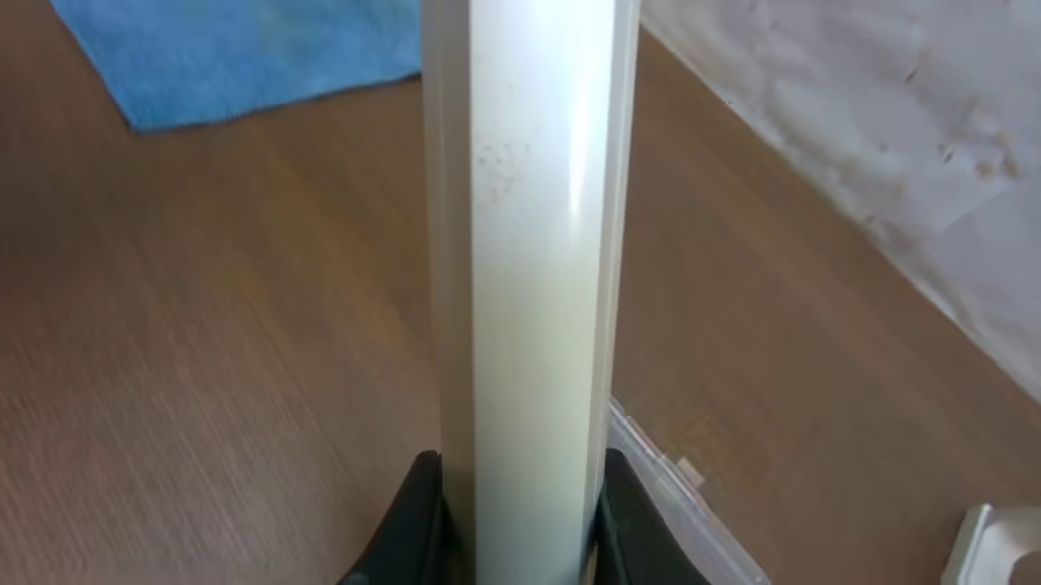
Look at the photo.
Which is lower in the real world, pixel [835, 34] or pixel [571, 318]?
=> Pixel [835, 34]
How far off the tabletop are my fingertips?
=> 15.0 cm
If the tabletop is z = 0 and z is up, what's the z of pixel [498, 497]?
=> 17.3 cm
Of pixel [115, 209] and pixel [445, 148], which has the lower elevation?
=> Pixel [115, 209]
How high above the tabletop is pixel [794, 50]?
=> 7.1 cm
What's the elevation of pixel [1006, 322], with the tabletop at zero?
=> 2.6 cm
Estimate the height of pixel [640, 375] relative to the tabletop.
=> 0.0 cm
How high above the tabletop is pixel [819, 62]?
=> 7.6 cm
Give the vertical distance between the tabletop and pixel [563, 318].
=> 19.5 cm
